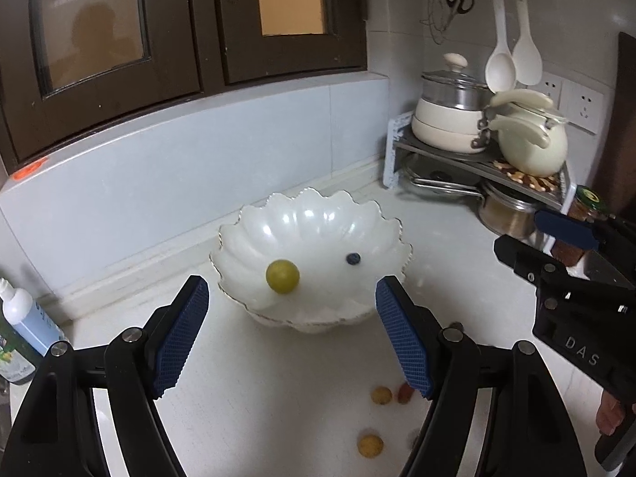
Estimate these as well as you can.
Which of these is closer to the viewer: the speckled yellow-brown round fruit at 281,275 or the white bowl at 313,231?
speckled yellow-brown round fruit

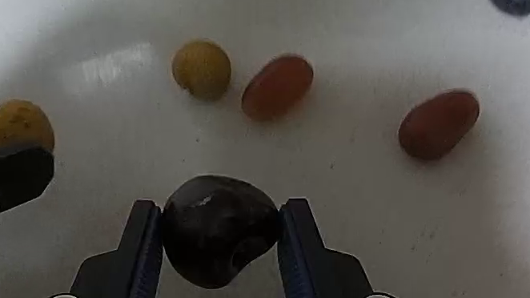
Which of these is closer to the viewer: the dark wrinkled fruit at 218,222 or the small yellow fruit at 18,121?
dark wrinkled fruit

